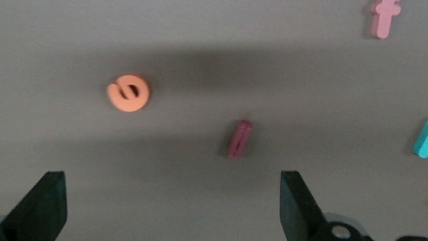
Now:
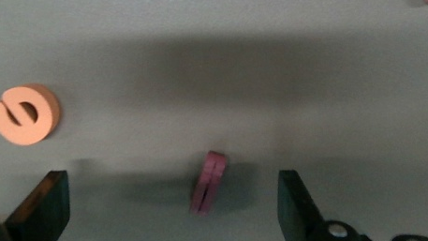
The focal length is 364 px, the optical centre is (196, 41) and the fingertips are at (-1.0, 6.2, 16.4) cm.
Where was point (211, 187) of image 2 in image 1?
[242, 141]
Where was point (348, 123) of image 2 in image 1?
[325, 105]
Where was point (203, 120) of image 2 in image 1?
[238, 100]
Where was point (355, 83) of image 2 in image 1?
[330, 81]
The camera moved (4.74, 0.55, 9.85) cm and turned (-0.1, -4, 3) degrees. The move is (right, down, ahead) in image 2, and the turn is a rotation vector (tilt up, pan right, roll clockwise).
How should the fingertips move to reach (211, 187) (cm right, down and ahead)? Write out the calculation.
Same point in image 1: (242, 141)
Lens distortion: small
Corrected for the turn = (242, 141) rotated by (0.1, 4, -3) degrees = (273, 138)
Shift in x = 273 - 211 = 62 px
Pixels from centre = 273 - 196 = 77 px
Depth = (focal length · move right - pixels from centre · move ahead) / shift = (364 · 4.74 - 77 · 9.85) / 62 = (1725.36 - 758.45) / 62 = 966.91 / 62 = 15.6 cm
Right of the camera = (x - centre x) · depth / focal length = (211 - 196) · 15.6 / 364 = 0.6 cm
Down from the camera = (y - centre y) · depth / focal length = (187 - 41) · 15.6 / 364 = 6.3 cm
Offset = (right, down, depth) - fingertips = (0.6, 6.3, 15.6) - (-1.0, 6.2, 16.4) = (1.6, 0.1, -0.8) cm
Between the fingers? yes
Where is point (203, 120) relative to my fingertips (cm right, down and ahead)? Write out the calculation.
Same point in image 1: (238, 100)
Lens distortion: small
Corrected for the turn = (238, 100) rotated by (0.1, 4, -3) degrees = (267, 97)
Shift in x = 267 - 203 = 64 px
Pixels from centre = 267 - 196 = 71 px
Depth = (focal length · move right - pixels from centre · move ahead) / shift = (364 · 4.74 - 71 · 9.85) / 64 = (1725.36 - 699.35) / 64 = 1026.01 / 64 = 16.0 cm
Right of the camera = (x - centre x) · depth / focal length = (203 - 196) · 16.0 / 364 = 0.3 cm
Down from the camera = (y - centre y) · depth / focal length = (120 - 41) · 16.0 / 364 = 3.5 cm
Offset = (right, down, depth) - fingertips = (0.3, 3.5, 16.0) - (-1.0, 6.2, 16.4) = (1.3, -2.7, -0.4) cm
Between the fingers? no
